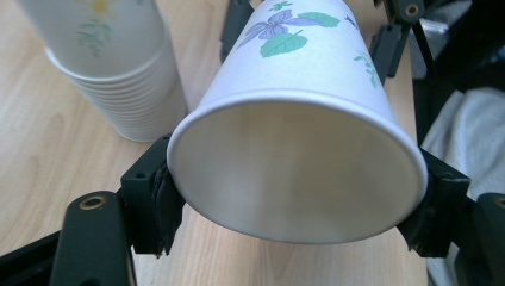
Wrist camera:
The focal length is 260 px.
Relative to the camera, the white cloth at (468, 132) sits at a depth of 27 centimeters.
